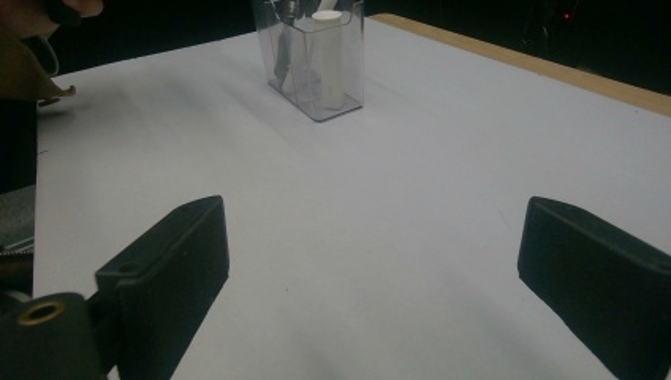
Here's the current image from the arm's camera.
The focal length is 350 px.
Q1. the holder at column 317, row 64 further from lens than pixel column 442, row 330
Return JSON.
A1. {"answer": true}

Q2. What's the distance between pixel column 141, row 186 and the holder at column 317, row 64 (meters)? Return JSON.
A2. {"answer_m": 0.181}

Q3. Pixel column 116, row 157 from pixel column 442, row 330, distance (meters)? Return JSON.
A3. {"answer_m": 0.305}

Q4. Ranking pixel column 318, row 235 and pixel column 141, row 186 by distance from the camera, which comes out farther? Return JSON.
A4. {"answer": "pixel column 141, row 186"}

